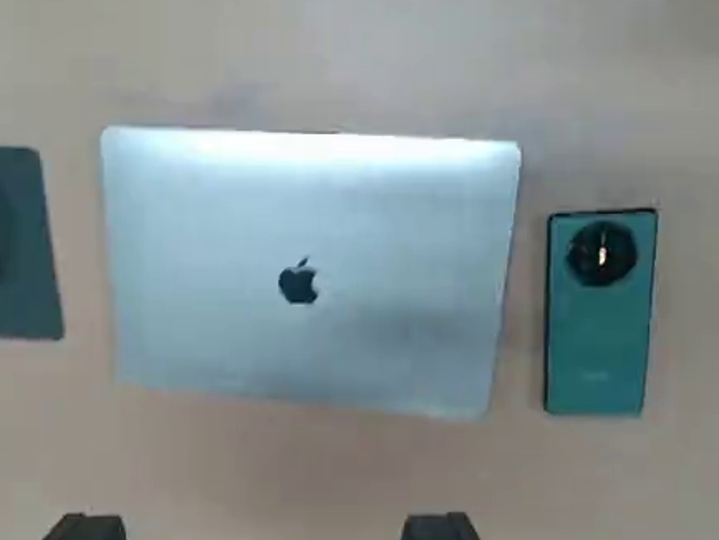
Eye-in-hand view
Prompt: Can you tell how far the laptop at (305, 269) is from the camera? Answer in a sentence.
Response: From the lens, the laptop at (305, 269) is about 0.489 m away.

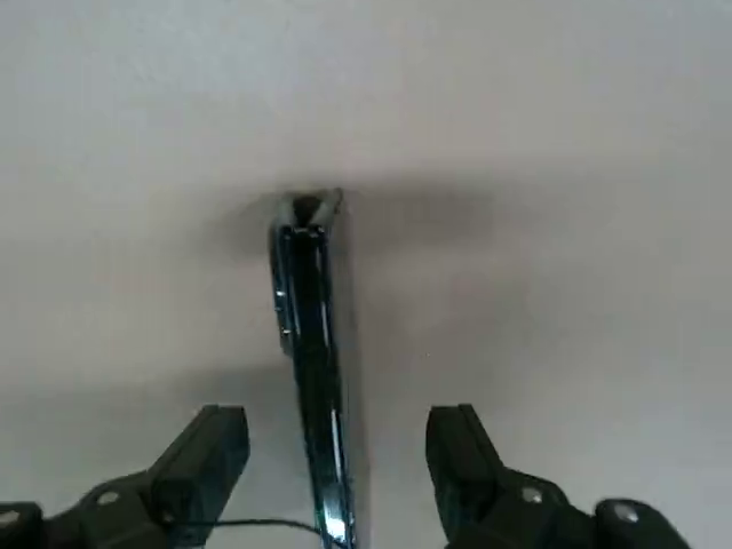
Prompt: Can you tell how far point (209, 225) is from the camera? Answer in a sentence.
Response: From the lens, point (209, 225) is about 0.180 m away.

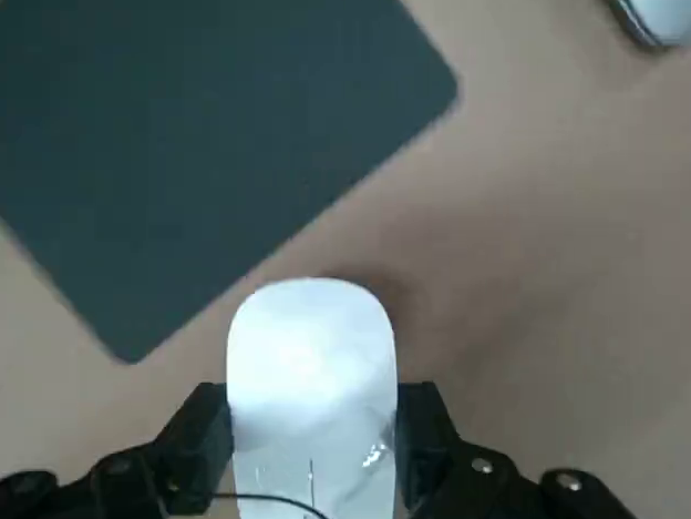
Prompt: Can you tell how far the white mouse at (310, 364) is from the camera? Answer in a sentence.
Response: From the lens, the white mouse at (310, 364) is about 0.129 m away.

